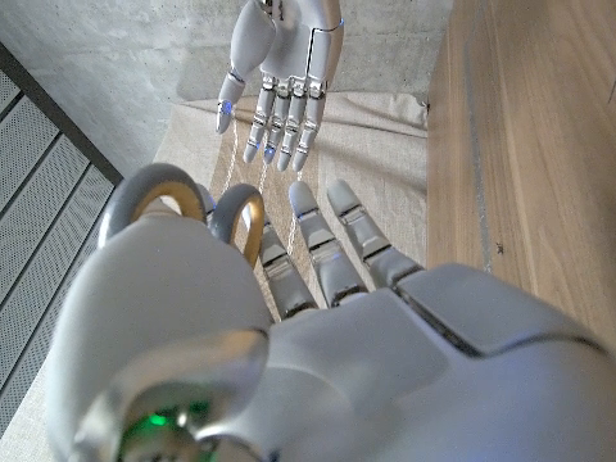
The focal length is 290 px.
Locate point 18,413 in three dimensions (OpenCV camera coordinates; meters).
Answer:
(-0.632, 0.369, 0.529)

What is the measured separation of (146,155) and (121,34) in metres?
0.58

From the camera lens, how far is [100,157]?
4.589ft

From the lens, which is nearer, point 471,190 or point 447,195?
point 471,190

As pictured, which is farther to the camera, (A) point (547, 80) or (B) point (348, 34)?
(B) point (348, 34)

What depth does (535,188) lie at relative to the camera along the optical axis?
30.7 cm

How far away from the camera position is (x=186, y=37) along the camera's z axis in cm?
86.0

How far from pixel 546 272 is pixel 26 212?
1.62 metres

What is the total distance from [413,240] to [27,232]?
1495mm

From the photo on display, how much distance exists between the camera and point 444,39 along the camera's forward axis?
754mm

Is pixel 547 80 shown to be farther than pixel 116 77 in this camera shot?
No

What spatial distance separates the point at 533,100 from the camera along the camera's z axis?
33.3 cm

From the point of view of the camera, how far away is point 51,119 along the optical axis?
115.7 centimetres

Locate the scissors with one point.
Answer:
(198, 211)

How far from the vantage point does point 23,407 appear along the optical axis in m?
0.54

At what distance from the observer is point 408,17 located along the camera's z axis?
29.56 inches

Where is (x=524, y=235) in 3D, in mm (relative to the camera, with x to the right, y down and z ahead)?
(206, 5, 314)

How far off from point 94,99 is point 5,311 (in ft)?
2.93
